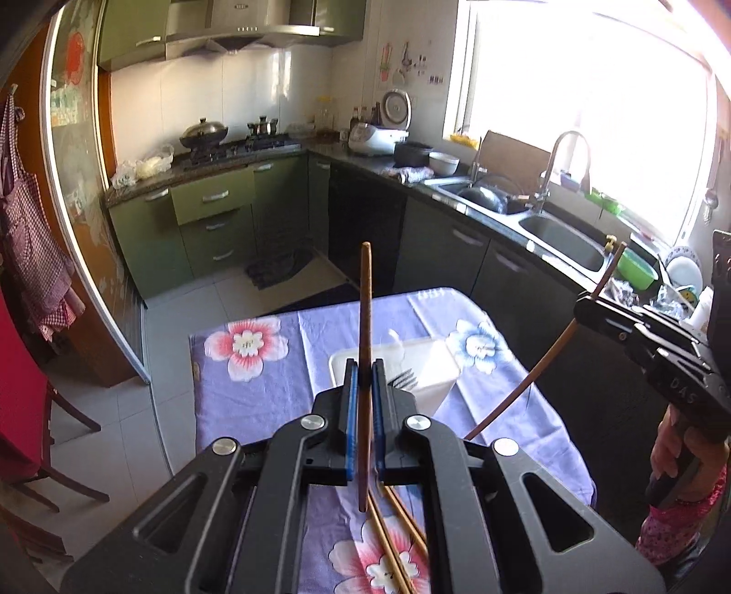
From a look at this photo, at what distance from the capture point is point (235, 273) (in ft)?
5.963

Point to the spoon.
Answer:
(396,341)

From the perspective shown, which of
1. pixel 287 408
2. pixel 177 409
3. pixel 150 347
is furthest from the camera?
pixel 150 347

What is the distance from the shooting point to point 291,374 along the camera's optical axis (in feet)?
1.511

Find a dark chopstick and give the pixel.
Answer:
(366, 320)

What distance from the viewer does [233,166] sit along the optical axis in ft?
4.426

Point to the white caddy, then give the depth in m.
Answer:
(434, 361), 0.314 m

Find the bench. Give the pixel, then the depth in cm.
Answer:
(274, 379), 45.0 cm

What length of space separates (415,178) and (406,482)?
1191 millimetres

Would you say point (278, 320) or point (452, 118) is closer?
point (278, 320)

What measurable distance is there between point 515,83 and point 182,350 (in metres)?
2.309

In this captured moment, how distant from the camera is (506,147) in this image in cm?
112.3

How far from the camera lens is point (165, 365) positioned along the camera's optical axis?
1.206m

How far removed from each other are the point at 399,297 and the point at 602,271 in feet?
2.398

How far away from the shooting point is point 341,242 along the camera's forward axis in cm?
165.8

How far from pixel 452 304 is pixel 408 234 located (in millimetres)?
604

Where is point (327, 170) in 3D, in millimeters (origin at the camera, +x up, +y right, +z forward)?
(735, -201, 1478)

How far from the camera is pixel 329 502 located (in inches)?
11.94

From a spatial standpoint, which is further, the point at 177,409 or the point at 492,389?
the point at 177,409

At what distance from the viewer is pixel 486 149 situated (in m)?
1.197

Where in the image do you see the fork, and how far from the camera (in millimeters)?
[402, 379], 296 millimeters

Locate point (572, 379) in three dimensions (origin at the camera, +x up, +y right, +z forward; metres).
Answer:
(-0.262, 0.684, 0.704)
